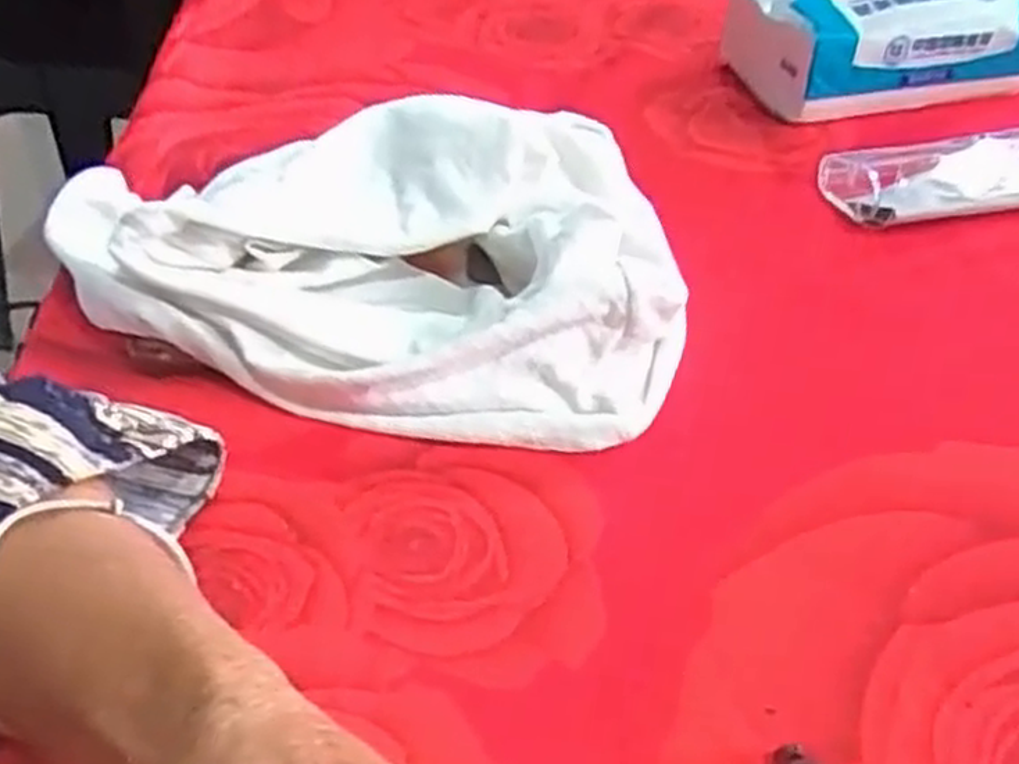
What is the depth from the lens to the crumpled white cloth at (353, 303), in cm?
37.7
